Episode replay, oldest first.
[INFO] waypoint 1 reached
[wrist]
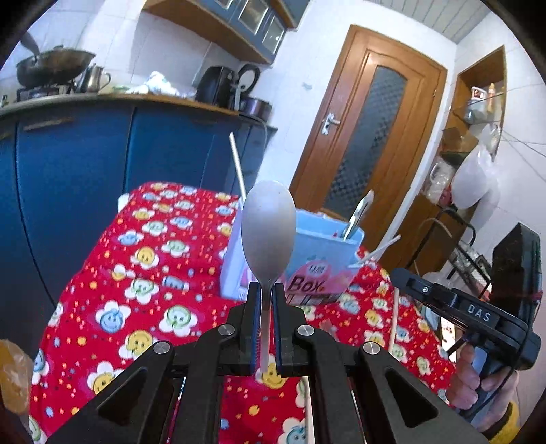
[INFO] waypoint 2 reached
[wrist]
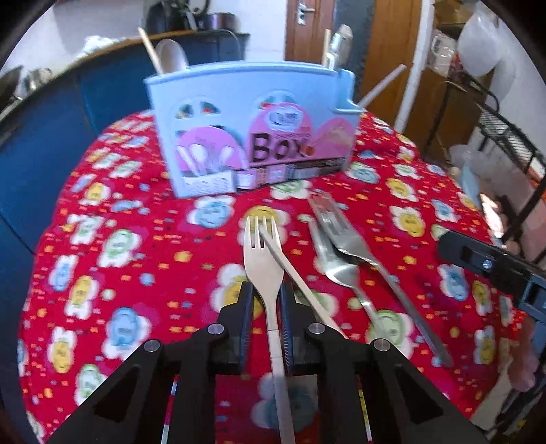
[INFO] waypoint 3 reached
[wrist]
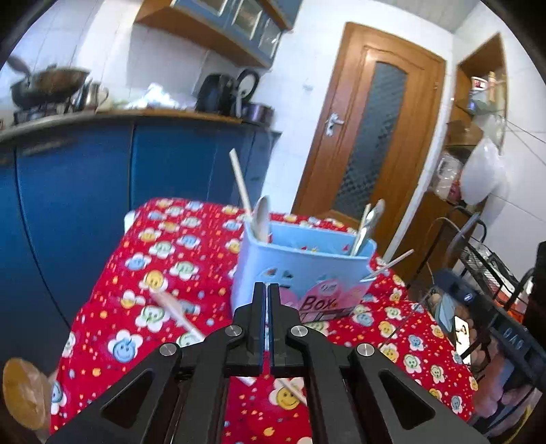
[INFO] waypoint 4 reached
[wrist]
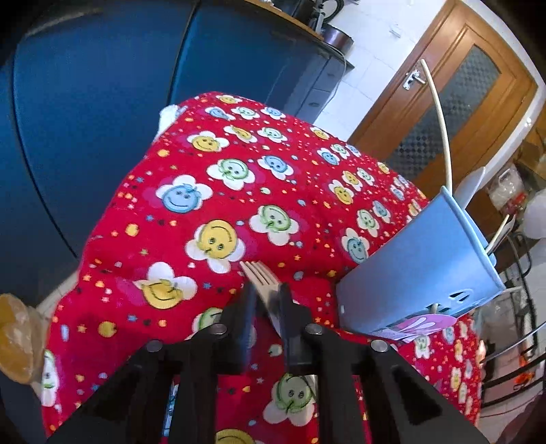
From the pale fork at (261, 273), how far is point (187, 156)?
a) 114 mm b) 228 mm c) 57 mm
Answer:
a
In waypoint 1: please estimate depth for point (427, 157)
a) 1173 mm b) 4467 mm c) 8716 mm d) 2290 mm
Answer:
a
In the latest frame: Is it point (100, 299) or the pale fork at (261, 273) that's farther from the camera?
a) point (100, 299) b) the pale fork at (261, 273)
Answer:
b
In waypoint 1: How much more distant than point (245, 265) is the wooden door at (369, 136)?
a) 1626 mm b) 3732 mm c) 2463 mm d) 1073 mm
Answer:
d
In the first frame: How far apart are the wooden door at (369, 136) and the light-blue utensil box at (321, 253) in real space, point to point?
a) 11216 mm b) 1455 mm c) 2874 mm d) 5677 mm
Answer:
b
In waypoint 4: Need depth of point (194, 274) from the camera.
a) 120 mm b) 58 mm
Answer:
a
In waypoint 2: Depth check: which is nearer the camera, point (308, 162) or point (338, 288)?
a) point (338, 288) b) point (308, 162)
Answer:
a
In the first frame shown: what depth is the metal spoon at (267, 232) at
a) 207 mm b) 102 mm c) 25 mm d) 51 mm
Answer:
b
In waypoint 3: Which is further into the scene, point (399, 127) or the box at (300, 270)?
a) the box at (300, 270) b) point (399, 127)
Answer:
b
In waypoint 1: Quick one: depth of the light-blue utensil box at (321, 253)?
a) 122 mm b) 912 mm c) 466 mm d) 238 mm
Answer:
d
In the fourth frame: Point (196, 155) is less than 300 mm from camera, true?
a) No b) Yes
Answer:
b
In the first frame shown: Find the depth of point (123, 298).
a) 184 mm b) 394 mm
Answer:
a
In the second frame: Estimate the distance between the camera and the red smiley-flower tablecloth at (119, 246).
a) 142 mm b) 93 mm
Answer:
a
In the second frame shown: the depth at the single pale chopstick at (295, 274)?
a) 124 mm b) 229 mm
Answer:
a
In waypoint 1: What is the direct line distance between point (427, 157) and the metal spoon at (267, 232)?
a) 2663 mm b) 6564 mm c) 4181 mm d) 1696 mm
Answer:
d
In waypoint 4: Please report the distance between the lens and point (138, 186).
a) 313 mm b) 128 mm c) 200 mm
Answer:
b
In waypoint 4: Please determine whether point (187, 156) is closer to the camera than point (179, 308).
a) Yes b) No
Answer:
b
